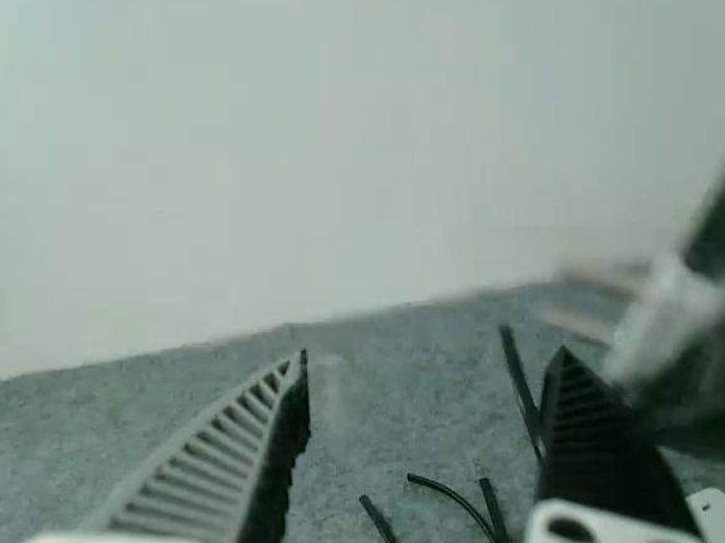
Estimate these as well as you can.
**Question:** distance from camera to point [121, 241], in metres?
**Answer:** 0.501

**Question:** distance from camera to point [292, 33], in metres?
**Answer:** 0.438

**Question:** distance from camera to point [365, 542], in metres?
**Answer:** 0.312

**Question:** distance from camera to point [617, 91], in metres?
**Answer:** 0.466

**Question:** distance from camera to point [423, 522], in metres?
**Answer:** 0.316

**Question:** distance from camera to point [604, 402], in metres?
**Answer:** 0.104

